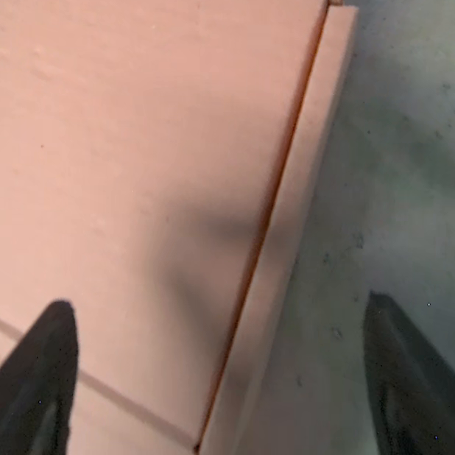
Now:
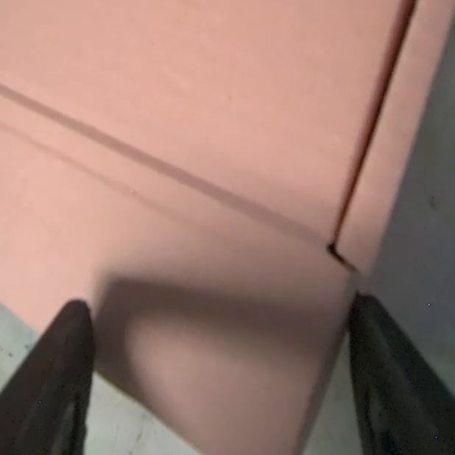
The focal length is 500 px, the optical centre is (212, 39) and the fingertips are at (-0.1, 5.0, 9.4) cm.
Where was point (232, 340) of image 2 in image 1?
out of view
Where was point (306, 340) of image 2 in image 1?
out of view
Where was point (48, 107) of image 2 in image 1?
out of view
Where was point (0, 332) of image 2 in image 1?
out of view
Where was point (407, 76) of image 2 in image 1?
[250, 316]
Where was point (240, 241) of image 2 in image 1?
[131, 440]
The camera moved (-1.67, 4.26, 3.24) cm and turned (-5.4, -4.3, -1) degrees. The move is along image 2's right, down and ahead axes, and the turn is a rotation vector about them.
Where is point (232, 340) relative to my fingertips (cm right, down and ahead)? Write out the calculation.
Same point in image 1: out of view, so can't triangulate
Depth by eye ≈ 8.8 cm
Right of the camera ≈ 0.3 cm
Down from the camera ≈ 5.0 cm
Offset = (right, down, depth) - fingertips = (0.3, 5.0, 8.8) - (-0.1, 5.0, 9.4) = (0.4, 0.0, -0.6) cm
Would the fingertips close on that exact spot? yes
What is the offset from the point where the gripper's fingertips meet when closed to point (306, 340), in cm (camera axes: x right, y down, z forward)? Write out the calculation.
Same point in image 1: out of view, so can't triangulate
Depth by eye ≈ 8.3 cm
Right of the camera ≈ 1.6 cm
Down from the camera ≈ 4.7 cm
Offset = (right, down, depth) - fingertips = (1.6, 4.7, 8.3) - (-0.1, 5.0, 9.4) = (1.7, -0.3, -1.1) cm
Would the fingertips close on that exact spot? yes
